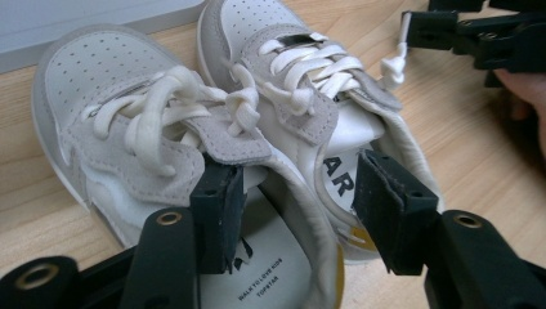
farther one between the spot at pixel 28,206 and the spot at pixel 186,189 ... spot at pixel 28,206
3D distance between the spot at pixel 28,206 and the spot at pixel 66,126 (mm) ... 66
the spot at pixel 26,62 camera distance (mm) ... 138
